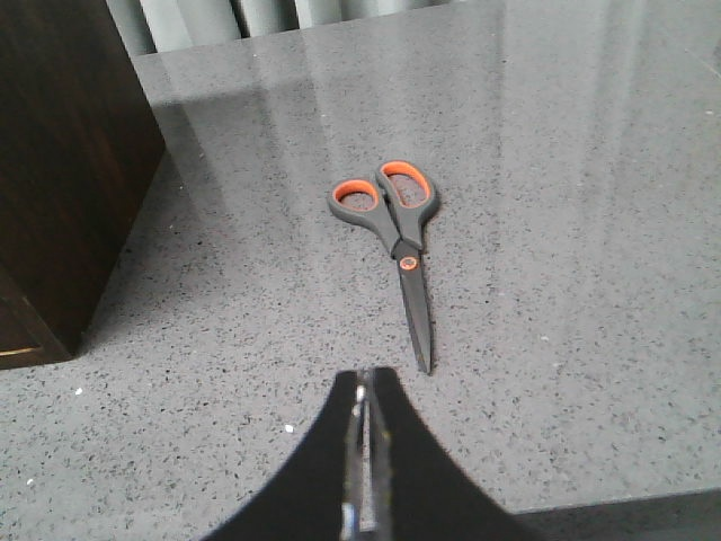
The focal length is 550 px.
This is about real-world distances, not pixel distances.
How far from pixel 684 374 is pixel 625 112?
0.266 metres

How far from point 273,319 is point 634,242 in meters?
0.231

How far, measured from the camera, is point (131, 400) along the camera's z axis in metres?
0.310

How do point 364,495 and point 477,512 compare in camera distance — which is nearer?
point 477,512

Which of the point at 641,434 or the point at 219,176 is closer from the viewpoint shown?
the point at 641,434

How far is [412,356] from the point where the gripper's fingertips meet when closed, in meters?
0.193

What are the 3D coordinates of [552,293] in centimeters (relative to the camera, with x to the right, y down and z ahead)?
(11.1, 2.1, 32.7)

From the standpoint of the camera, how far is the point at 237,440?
28.3 cm

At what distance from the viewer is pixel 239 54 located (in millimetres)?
684

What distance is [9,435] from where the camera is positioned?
305mm

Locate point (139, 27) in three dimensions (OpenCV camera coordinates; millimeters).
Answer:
(-293, -300, 722)

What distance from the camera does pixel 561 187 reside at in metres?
0.400

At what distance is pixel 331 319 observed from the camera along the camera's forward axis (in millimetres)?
336

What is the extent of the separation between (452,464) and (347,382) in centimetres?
3.1

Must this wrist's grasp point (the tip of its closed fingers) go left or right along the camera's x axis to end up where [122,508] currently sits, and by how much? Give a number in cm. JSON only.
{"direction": "left", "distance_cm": 11.6}

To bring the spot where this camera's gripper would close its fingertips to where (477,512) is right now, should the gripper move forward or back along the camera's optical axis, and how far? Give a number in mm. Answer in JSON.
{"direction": "back", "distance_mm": 51}

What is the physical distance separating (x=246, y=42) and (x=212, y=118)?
199 millimetres

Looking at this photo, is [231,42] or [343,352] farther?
[231,42]

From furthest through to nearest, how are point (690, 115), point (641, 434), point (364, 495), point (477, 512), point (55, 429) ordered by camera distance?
point (690, 115) > point (55, 429) > point (641, 434) > point (364, 495) > point (477, 512)

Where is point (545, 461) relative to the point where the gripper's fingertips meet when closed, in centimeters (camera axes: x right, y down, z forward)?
(8.2, 6.0, 13.6)

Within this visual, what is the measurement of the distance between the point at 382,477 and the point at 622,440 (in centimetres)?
21.9

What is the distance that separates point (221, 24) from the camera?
0.708 m

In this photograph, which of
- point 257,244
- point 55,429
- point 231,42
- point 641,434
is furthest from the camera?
point 231,42

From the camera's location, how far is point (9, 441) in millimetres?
302

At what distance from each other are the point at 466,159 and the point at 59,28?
0.303 m

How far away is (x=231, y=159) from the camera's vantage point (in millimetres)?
498

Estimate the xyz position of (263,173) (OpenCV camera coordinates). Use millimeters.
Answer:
(-87, -74, 474)
